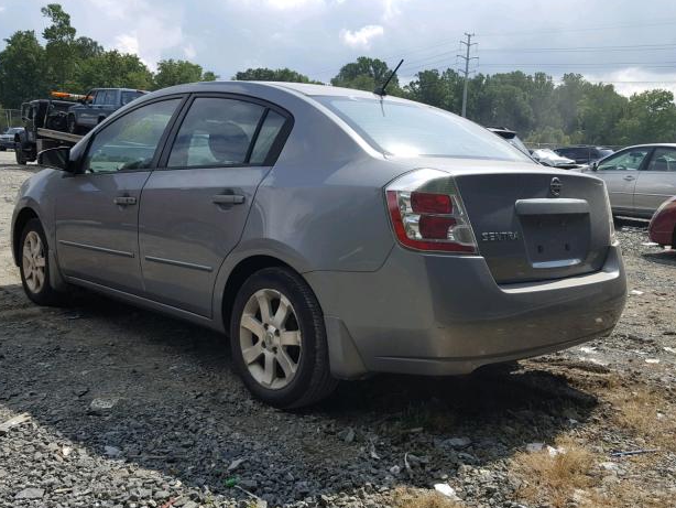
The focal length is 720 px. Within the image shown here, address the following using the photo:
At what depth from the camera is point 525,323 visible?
3243 millimetres

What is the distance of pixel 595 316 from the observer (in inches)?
141

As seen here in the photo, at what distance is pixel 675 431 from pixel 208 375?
2493mm

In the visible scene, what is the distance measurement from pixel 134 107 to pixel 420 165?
2.48 metres

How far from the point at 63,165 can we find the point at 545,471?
153 inches

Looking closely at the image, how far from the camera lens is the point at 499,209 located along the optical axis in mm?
3275

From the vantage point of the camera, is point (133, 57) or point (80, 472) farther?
point (133, 57)

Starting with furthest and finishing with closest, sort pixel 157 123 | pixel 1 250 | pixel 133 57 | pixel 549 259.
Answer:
pixel 133 57, pixel 1 250, pixel 157 123, pixel 549 259

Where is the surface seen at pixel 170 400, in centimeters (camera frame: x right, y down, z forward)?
(-87, 76, 376)

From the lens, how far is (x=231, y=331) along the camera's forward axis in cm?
383

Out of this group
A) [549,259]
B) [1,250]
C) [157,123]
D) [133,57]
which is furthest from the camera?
[133,57]

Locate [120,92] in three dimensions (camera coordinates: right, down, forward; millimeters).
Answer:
(-6308, -4695, 20988)

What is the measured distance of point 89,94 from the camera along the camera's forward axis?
22.4m

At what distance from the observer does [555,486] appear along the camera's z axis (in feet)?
9.61

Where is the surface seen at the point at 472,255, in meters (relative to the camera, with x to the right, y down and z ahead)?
(0.58, 0.00, 3.13)

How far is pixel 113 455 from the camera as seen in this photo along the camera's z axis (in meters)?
3.11

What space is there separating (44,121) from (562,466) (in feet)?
67.6

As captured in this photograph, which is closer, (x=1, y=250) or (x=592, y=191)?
(x=592, y=191)

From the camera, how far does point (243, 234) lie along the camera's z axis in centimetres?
369

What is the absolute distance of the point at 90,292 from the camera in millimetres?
5751

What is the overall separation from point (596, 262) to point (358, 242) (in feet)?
4.45

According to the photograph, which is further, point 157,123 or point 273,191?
point 157,123

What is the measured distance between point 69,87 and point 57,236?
240 feet
